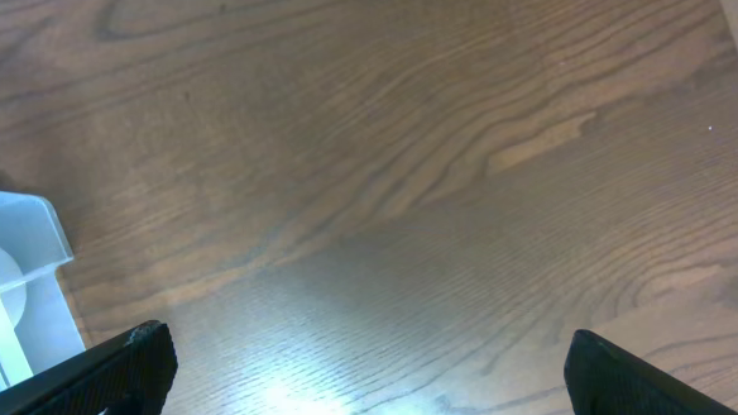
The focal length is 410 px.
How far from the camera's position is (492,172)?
1.288 ft

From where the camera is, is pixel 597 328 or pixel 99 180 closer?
pixel 99 180

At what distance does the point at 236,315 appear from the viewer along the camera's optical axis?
38.4 centimetres

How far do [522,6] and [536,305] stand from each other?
286mm

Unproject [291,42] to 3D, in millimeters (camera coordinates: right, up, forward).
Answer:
(-71, 152, 376)

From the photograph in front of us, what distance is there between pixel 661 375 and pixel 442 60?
35.7 cm

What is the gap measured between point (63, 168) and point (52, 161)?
1.2 cm

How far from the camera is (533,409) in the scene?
406 mm

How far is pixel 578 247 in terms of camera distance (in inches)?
15.79

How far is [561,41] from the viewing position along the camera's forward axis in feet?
1.283

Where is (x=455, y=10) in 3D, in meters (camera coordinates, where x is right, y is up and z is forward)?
(0.081, 0.184, 0.384)

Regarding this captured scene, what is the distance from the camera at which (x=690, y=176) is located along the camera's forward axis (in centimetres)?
40.5

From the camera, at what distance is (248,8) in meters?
0.372

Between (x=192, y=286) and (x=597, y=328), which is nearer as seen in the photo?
(x=192, y=286)

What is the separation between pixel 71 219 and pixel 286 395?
0.850 feet

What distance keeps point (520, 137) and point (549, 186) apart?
5.6cm

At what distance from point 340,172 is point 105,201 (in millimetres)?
219

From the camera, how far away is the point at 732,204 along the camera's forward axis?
0.409 m

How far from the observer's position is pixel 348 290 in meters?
0.389

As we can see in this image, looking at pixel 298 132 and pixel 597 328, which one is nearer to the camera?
pixel 298 132

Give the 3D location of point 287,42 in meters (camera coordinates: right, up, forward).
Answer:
(-0.075, 0.152, 0.376)
